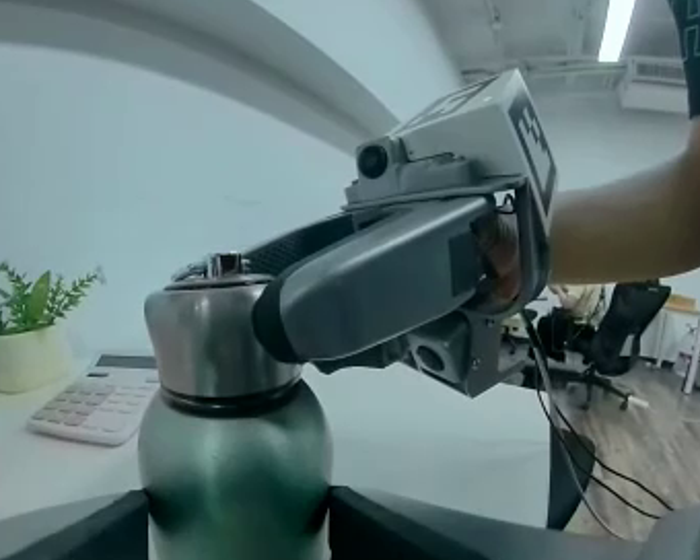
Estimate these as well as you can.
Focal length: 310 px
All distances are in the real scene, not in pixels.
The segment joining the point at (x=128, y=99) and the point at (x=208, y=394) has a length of sixty-six centimetres.
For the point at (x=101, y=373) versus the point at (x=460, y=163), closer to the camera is the point at (x=460, y=163).
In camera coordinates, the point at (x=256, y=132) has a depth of seventy-eight centimetres.
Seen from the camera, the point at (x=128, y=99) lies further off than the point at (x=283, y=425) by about thirty-nine centimetres.
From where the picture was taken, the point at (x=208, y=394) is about seven centimetres away.
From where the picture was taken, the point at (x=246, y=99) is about seventy-five centimetres away.
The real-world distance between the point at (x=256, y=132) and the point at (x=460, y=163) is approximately seventy-seven centimetres.
